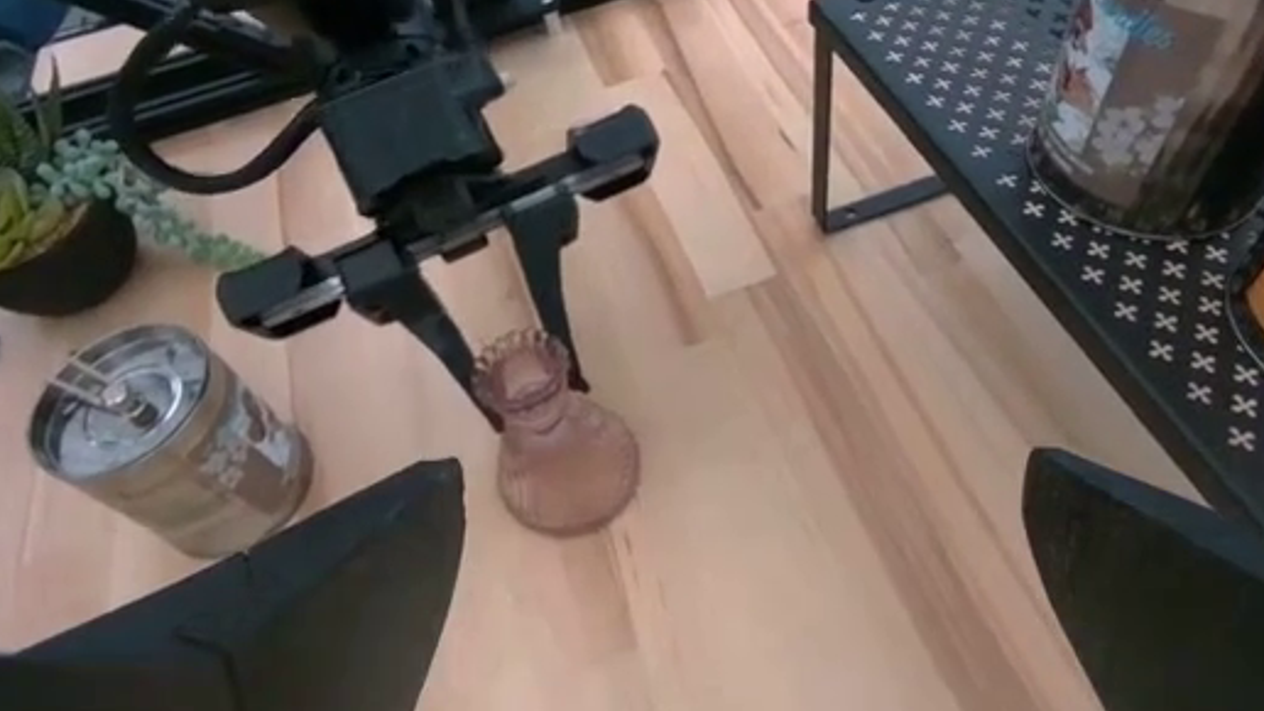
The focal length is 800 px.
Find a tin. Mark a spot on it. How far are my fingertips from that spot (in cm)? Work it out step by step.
Where the fingertips would meet: pixel (754, 483), depth ≈ 10.9 cm
Tin: pixel (153, 427), depth ≈ 32.2 cm
Ahead = object depth - fingertip depth = 32.2 - 10.9 = 21.3 cm
Right of the fingertips ≈ -22.4 cm
Down from the fingertips ≈ 1.4 cm
Straight-line distance = √(ahead² + right² + down²) = √(21.3² + (-22.4)² + 1.4²) = 30.9 cm
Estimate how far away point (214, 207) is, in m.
0.53
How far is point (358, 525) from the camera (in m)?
0.08
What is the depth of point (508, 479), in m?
0.37
